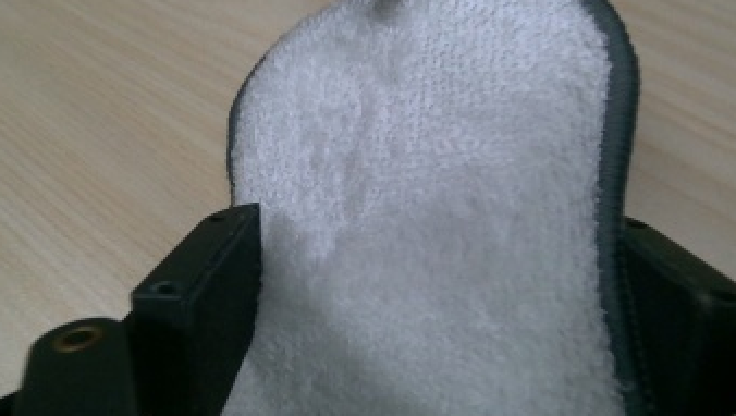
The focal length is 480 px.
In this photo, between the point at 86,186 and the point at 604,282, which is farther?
the point at 86,186

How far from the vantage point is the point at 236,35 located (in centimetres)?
14.8

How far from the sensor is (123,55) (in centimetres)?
14.8

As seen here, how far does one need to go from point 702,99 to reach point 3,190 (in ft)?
0.649

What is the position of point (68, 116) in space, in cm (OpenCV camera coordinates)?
(-9.0, -2.8, 14.2)

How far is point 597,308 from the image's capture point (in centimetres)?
8.1

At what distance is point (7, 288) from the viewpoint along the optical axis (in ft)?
0.406

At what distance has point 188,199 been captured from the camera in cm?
12.9

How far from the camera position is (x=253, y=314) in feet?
0.300

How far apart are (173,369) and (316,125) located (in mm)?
61

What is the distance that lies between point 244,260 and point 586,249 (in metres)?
0.062

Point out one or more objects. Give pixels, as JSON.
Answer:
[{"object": "insole", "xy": [434, 157]}]

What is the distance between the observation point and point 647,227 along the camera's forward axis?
0.284 ft

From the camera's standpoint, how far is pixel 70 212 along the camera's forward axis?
0.428 ft

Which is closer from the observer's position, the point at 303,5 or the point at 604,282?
the point at 604,282

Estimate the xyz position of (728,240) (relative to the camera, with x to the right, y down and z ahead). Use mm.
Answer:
(89, 8, 115)

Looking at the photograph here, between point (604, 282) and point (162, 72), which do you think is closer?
point (604, 282)
